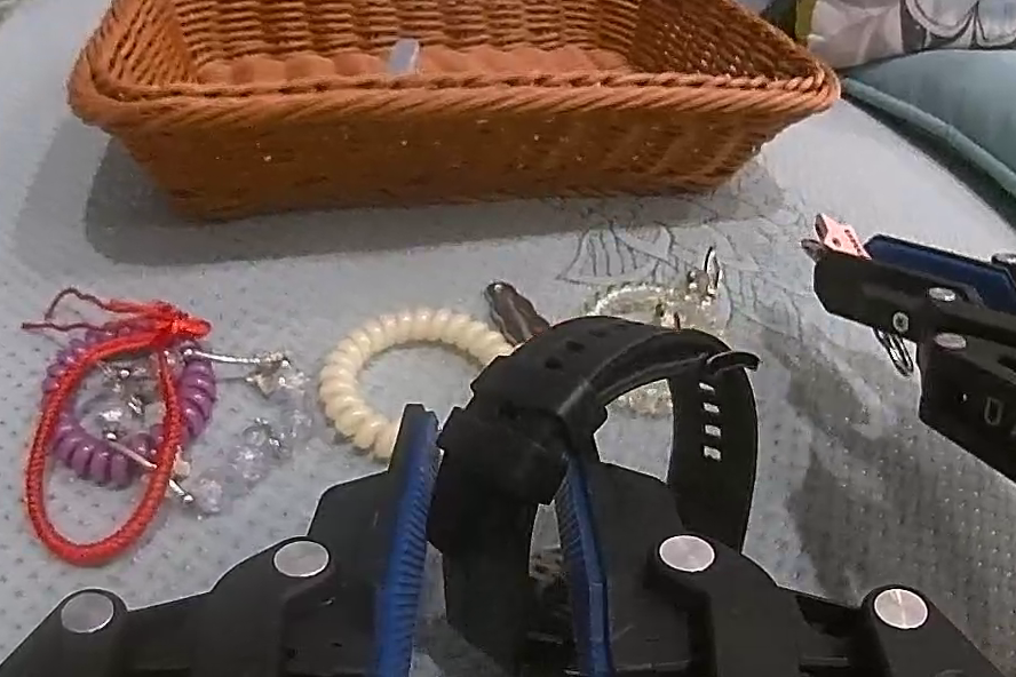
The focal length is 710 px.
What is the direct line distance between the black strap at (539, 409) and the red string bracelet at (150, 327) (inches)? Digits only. 5
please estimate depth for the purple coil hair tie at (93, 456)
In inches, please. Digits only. 6
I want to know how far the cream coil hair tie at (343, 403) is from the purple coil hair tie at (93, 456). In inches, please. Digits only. 3
